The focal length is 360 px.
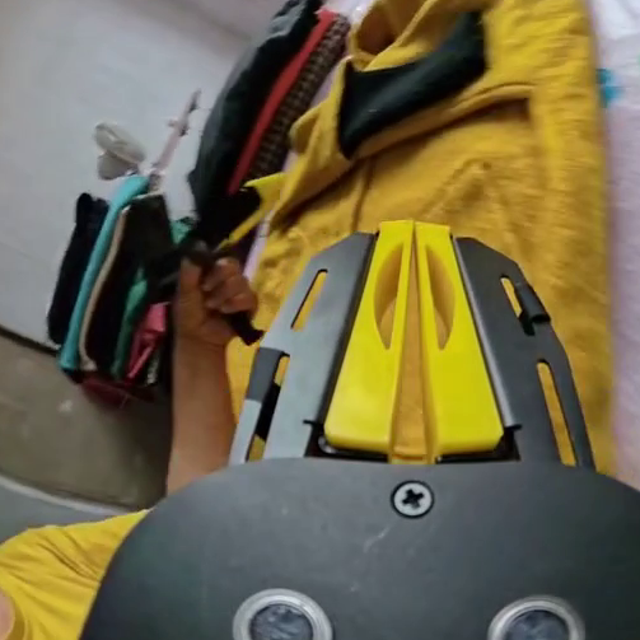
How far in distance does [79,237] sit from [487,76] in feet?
2.859

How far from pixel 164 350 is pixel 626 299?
836 millimetres

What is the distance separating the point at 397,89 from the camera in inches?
11.98

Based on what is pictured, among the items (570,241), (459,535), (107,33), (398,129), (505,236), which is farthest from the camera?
(107,33)

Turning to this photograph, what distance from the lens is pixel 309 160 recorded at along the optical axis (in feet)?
1.455

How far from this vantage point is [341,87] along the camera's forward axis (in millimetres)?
371

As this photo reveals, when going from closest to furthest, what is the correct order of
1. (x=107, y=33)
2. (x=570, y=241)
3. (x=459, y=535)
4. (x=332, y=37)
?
(x=459, y=535) < (x=570, y=241) < (x=332, y=37) < (x=107, y=33)

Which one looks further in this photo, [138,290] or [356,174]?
[138,290]

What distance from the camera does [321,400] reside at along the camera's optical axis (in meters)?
0.073

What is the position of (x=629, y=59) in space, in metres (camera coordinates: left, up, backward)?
(-0.203, 0.164, -0.130)

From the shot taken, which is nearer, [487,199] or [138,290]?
[487,199]

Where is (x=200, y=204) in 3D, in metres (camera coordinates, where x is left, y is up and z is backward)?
(0.295, 0.259, -0.813)

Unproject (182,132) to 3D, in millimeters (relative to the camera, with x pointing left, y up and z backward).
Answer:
(789, 941, -1703)

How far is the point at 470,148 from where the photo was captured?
0.768 ft

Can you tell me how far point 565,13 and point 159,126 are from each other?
2.337 meters

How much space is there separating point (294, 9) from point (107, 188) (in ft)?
5.428

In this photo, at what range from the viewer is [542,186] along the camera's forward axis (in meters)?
0.174

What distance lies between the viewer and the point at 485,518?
4.7 cm

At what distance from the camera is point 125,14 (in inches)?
66.86

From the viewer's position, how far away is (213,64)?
2.021m

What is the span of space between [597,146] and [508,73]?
4.02 inches

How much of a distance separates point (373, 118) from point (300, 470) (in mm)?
350

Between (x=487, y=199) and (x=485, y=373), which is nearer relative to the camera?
(x=485, y=373)
